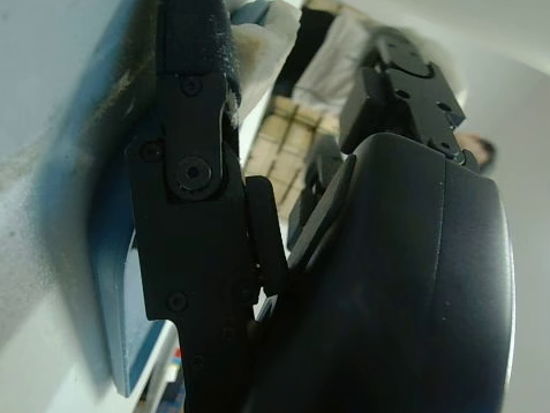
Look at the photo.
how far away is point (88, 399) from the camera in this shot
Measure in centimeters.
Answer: around 17.5 cm
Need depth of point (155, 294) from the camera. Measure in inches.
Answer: around 2.9 in
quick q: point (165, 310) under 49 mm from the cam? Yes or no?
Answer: no
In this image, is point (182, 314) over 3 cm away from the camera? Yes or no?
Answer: yes
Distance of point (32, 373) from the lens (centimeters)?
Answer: around 9.6 cm
